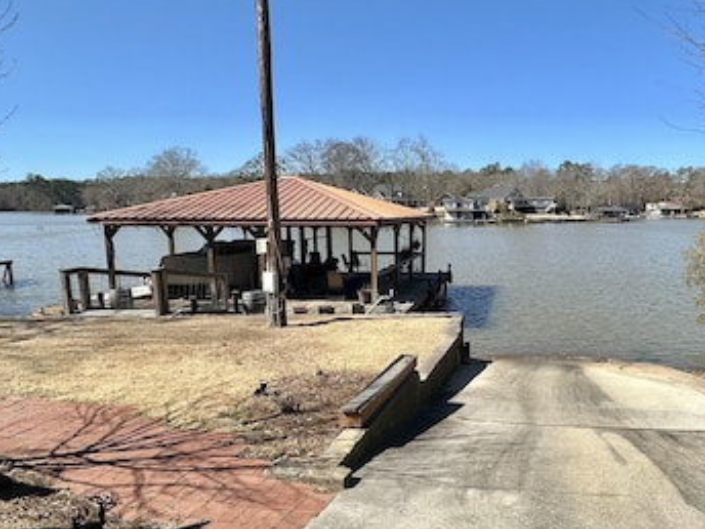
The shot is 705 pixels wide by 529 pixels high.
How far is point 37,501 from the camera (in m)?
4.27

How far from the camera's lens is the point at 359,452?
5020 mm

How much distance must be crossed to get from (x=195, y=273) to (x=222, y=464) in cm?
1258

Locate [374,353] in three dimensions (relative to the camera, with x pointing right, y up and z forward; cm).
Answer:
(41, -145, 952)

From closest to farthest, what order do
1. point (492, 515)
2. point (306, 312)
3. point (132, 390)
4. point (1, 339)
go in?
point (492, 515) < point (132, 390) < point (1, 339) < point (306, 312)

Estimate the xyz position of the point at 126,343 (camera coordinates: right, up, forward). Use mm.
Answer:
(-3688, -1371, 10847)

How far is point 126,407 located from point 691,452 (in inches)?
231

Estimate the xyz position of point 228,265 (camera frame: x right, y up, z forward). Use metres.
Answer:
(-3.50, -0.08, 18.64)

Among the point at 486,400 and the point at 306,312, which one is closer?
the point at 486,400

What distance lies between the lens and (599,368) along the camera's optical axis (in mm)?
10744

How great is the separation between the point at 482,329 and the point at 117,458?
15335mm

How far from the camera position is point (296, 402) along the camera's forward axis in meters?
6.61

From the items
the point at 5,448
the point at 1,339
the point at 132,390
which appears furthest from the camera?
the point at 1,339

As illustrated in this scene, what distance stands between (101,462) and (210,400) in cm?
168

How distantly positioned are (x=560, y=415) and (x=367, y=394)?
2.60 metres

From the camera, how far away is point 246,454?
17.3 ft

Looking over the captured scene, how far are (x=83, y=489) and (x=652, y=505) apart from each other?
4.13 meters

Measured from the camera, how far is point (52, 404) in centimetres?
719

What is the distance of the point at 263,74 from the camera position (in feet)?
38.2

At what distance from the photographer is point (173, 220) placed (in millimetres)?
17744

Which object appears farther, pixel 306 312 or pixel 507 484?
pixel 306 312

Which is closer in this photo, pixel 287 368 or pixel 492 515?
pixel 492 515

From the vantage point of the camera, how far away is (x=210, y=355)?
951 cm
